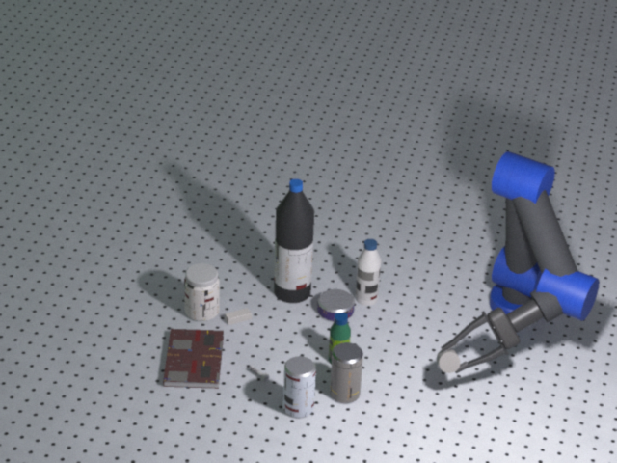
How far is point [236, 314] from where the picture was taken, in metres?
~3.32 meters
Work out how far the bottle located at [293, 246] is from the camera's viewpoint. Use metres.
~3.29 meters
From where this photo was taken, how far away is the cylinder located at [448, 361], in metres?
~3.07 meters
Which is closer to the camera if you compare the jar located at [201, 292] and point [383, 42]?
the jar located at [201, 292]
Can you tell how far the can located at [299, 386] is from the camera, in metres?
~3.02 meters
